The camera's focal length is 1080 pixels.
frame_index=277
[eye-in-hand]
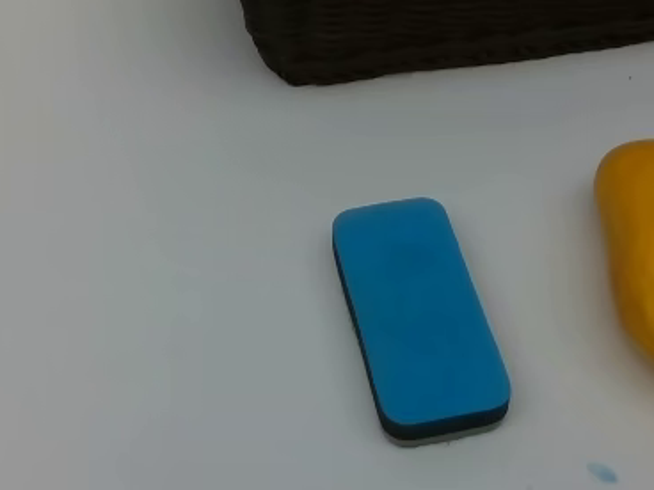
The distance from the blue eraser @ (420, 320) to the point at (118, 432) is 12.3 centimetres.
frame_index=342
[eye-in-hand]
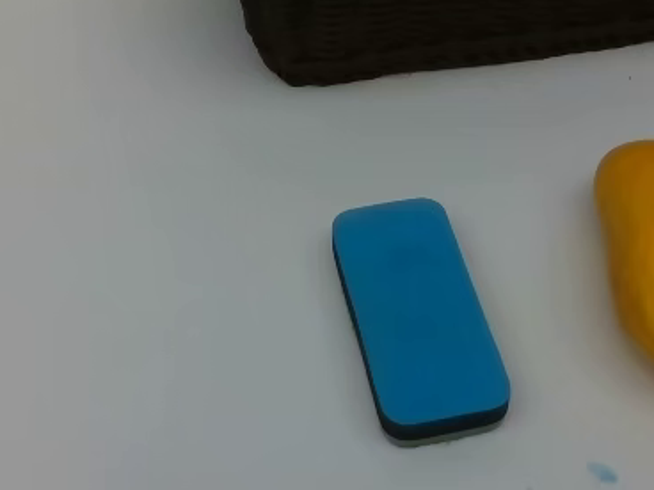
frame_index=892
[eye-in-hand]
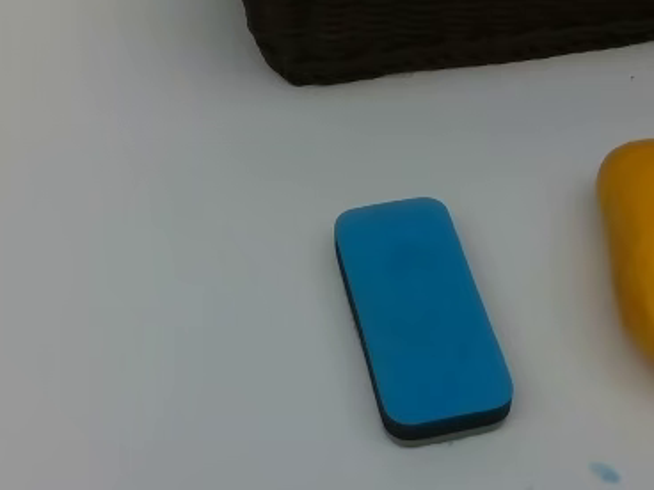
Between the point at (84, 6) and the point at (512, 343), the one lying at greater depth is the point at (84, 6).
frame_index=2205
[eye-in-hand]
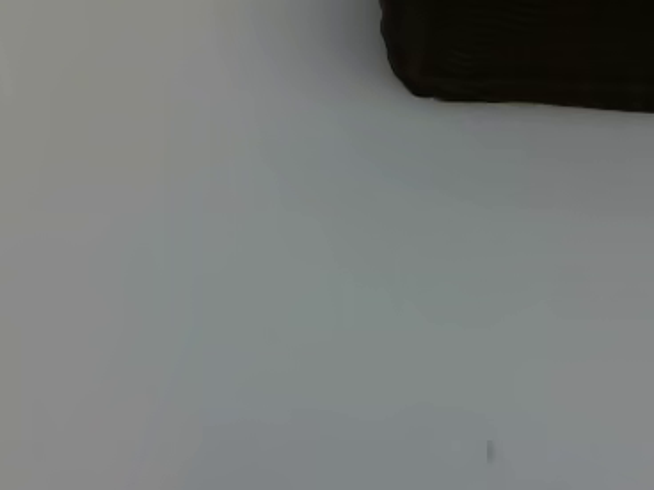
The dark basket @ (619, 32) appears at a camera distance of 49.5 centimetres.
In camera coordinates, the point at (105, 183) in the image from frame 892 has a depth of 48.8 centimetres.
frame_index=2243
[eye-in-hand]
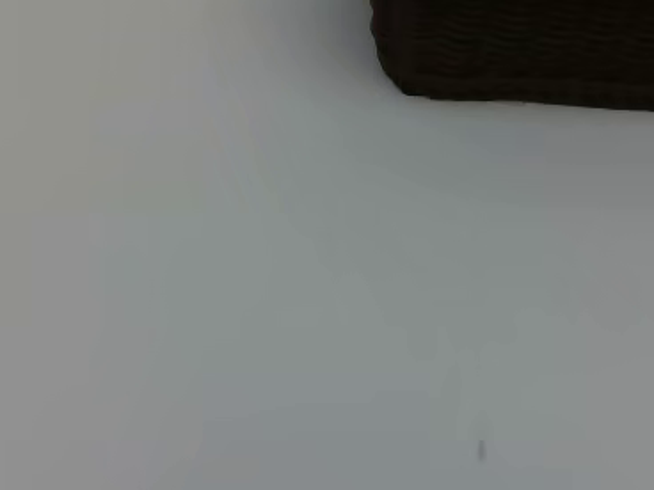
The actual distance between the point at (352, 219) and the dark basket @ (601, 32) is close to 14.0 centimetres.
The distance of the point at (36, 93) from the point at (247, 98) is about 10.2 centimetres.
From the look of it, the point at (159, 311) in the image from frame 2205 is 44.9 centimetres from the camera.
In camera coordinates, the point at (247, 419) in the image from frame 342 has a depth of 40.9 centimetres.
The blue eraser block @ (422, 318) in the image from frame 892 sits 41.6 centimetres from the camera.
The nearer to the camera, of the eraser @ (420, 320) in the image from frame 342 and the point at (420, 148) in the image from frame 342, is the eraser @ (420, 320) in the image from frame 342.
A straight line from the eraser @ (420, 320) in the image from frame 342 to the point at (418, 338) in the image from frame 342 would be 0.8 centimetres long.
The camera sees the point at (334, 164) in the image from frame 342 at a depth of 49.0 centimetres.
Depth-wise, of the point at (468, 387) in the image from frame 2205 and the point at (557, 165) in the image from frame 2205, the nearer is the point at (468, 387) in the image from frame 2205.
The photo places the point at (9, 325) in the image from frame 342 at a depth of 44.1 centimetres.
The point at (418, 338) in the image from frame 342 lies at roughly 41.1 centimetres from the camera.
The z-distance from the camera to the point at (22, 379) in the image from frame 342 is 42.4 centimetres.
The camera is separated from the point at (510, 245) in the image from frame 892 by 45.7 centimetres.
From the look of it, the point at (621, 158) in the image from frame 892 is 44.2 centimetres from the camera.
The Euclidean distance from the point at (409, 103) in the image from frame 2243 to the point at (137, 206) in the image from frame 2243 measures 14.6 centimetres.
